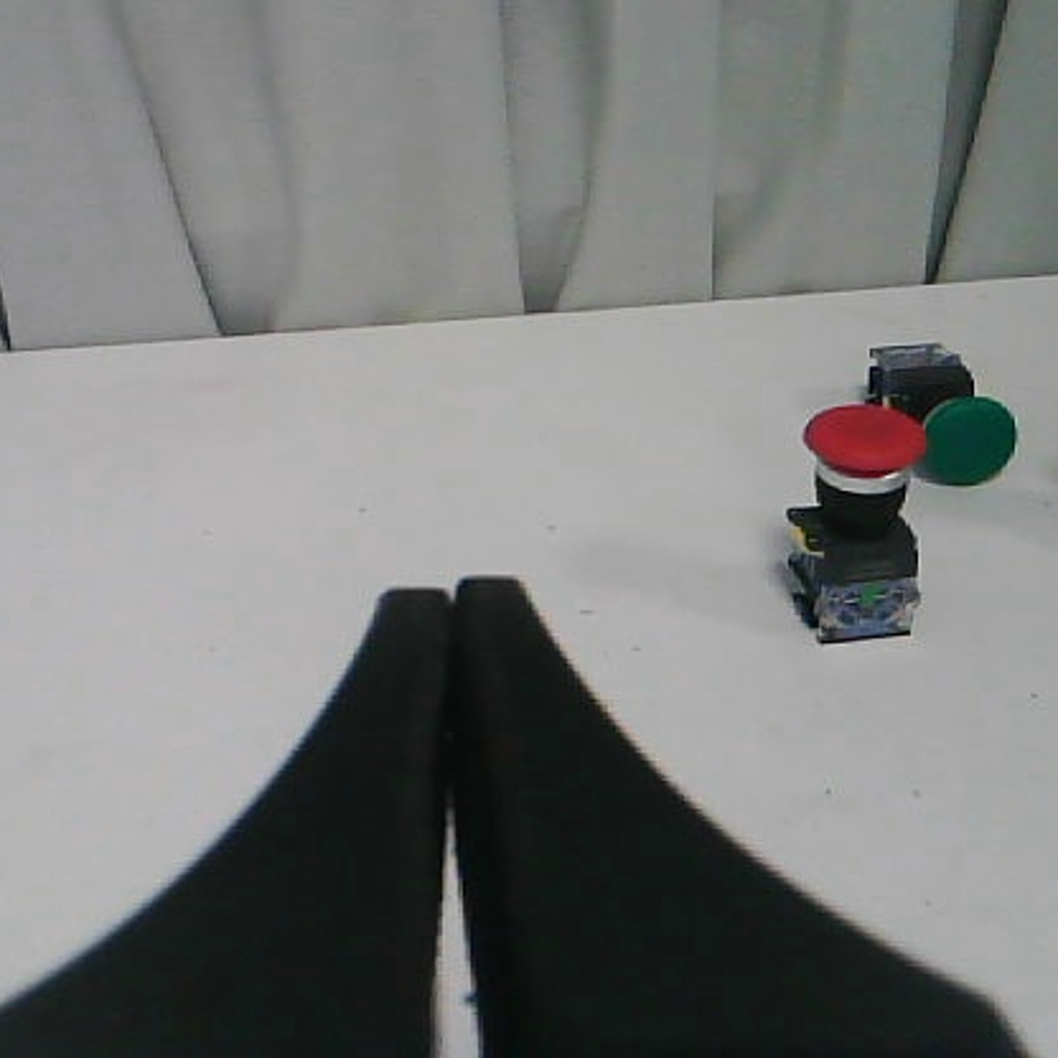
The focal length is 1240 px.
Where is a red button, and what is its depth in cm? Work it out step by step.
Location: (865, 441)
Opposite edges: (804, 439), (924, 439)
Span in pixels = 924 − 804 = 120 px
Real span ≈ 3.7 cm
Distance = focal length × real span ÷ span in pixels = 1240 × 3.7 ÷ 120 = 38.2 cm
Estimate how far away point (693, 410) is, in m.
0.58
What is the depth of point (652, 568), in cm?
48.0
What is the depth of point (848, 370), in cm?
61.2
